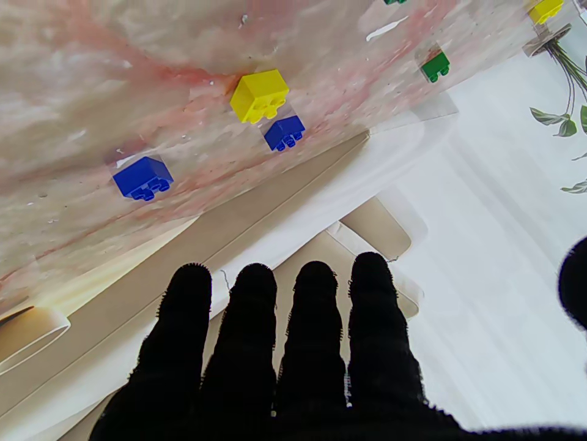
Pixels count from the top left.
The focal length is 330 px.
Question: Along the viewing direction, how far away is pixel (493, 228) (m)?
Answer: about 0.683 m

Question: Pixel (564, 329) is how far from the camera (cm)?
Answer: about 65.7 cm

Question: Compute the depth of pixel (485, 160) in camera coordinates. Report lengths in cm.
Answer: about 72.4 cm

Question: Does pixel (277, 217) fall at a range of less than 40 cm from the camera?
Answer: no

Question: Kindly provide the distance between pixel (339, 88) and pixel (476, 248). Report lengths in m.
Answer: about 0.484 m

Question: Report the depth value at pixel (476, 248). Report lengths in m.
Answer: about 0.661 m

